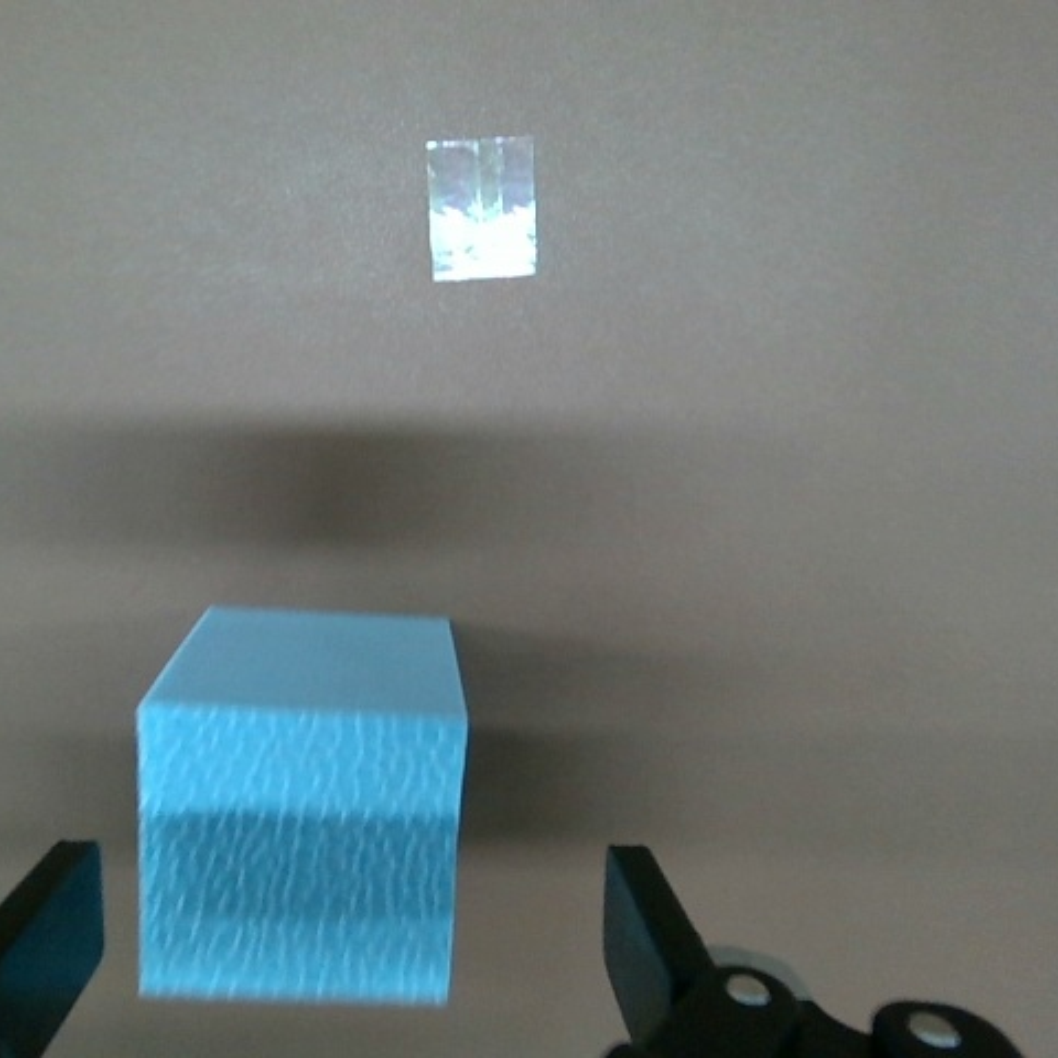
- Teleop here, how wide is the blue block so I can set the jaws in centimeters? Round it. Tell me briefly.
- 6 cm or so.
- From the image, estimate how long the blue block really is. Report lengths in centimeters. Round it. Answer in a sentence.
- I'd say 8 cm.
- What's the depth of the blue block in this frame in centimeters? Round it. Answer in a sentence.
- That's 15 cm.
